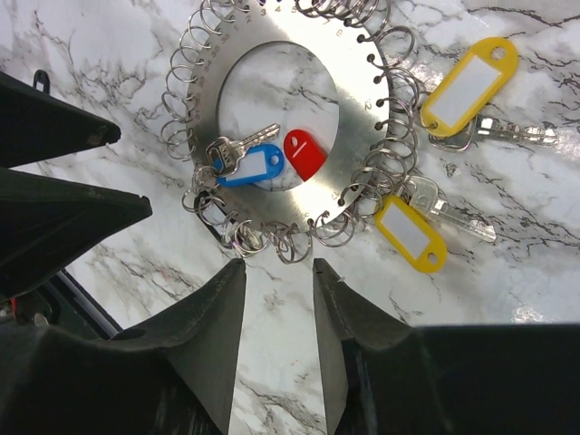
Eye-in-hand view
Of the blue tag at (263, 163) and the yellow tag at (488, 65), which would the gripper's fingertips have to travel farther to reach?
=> The yellow tag
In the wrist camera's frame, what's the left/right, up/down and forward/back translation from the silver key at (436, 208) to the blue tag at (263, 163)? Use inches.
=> 4 in to the left, then 1 in up, then 2 in forward
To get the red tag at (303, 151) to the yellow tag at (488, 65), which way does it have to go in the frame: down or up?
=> Up
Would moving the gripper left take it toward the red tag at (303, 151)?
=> Nope
